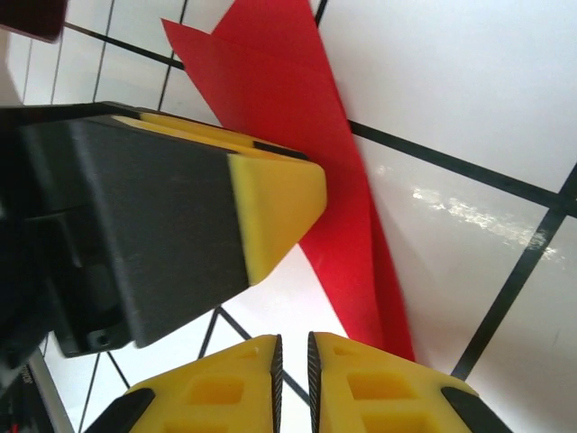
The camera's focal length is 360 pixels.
Of point <262, 56> and point <560, 342>, which lies nearer to the camera?
point <560, 342>
Depth reading at the paper seen at <271, 73>?
14.8 centimeters
Out of point <537, 363> and point <355, 66>, which one is the farther away?
point <355, 66>
Measure the straight-line distance from the paper seen at <271, 73> to point <262, 56>.
1.1 centimeters
Which of point <147, 124> or point <357, 105> is the shorter distance from the camera?
point <147, 124>
the depth at point <352, 34>?
12.7 centimeters
distance point <352, 34> and point <357, 105>
2.6 centimeters
